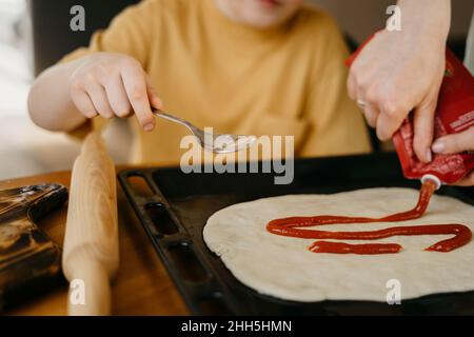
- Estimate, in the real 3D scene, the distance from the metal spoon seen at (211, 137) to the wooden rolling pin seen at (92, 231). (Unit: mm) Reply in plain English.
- Straight line: 206 millimetres.
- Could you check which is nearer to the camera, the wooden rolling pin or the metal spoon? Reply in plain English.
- Pretty sure it's the wooden rolling pin.
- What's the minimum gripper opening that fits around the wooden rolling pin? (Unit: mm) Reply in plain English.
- Approximately 46 millimetres.
